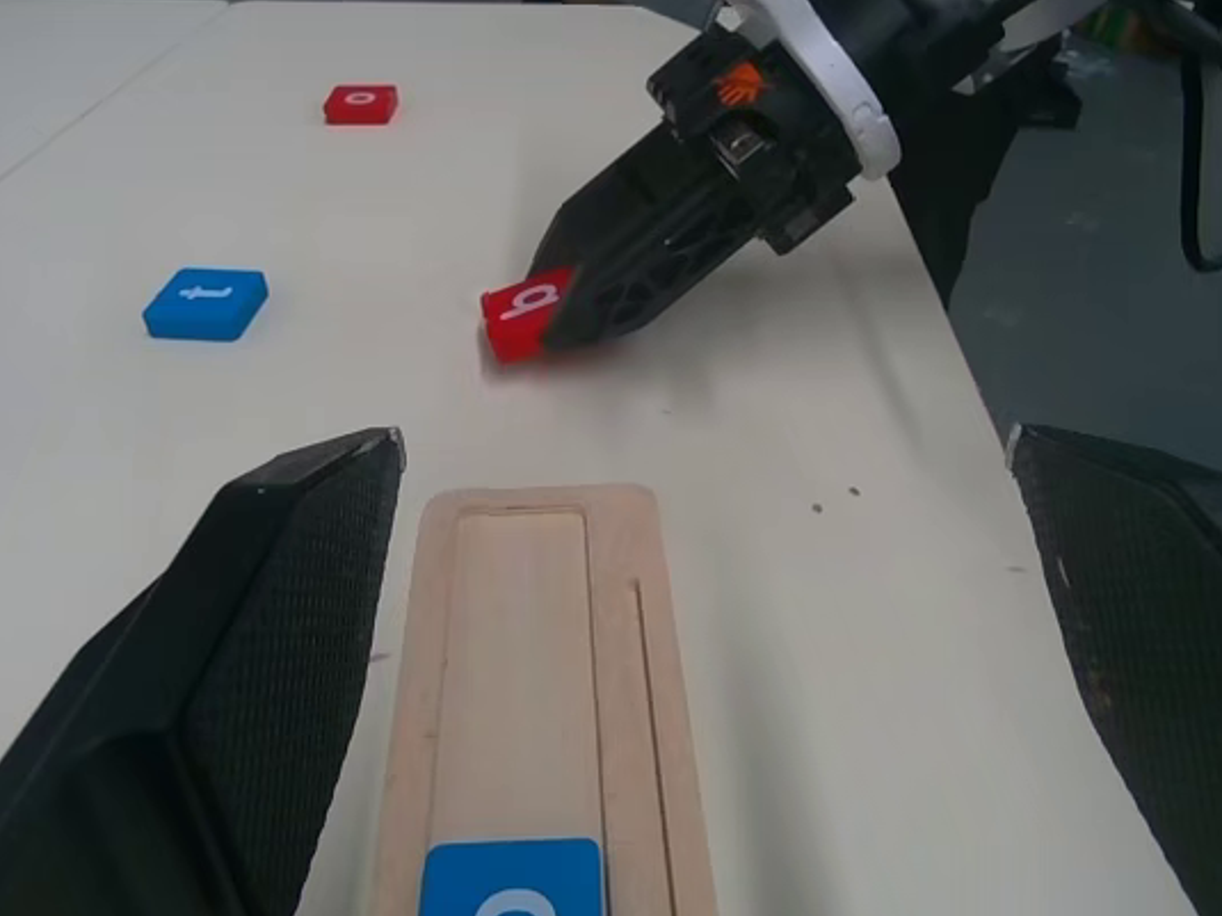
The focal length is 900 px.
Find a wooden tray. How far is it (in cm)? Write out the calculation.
Pixel: (540, 725)
Opposite edges: (396, 702), (684, 702)
Size in the image = 684 - 396 = 288 px
Physical size ≈ 6.7 cm
Distance from the camera = focal length · physical size / size in the image = 900 · 6.7 / 288 = 20.9 cm
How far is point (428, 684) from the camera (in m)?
0.213
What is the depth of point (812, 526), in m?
0.259
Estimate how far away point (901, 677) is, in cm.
21.9
